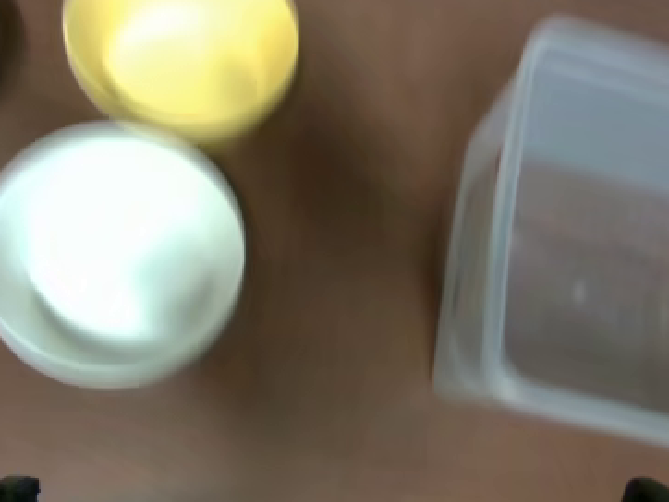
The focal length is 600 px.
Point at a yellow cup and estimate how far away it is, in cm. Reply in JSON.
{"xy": [182, 30], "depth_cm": 35.6}
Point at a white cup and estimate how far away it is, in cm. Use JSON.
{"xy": [108, 253], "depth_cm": 31.8}
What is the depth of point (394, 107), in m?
0.375
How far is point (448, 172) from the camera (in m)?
0.372
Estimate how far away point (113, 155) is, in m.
0.293
